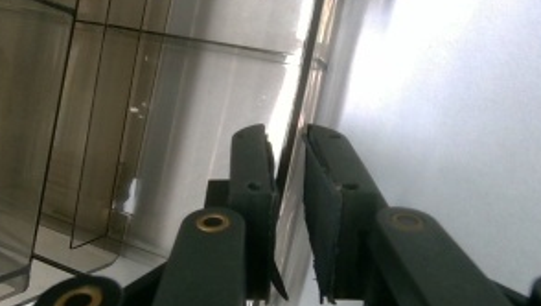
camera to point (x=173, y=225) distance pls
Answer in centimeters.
I'd estimate 13.8 centimeters.
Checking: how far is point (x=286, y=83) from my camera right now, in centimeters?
Roughly 10.7 centimeters.
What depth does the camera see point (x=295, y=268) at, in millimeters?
Maybe 111 millimeters.
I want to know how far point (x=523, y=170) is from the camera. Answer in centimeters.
About 10.6 centimeters.
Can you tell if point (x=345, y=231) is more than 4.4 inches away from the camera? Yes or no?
No.
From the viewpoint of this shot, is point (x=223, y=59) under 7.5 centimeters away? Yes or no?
No.
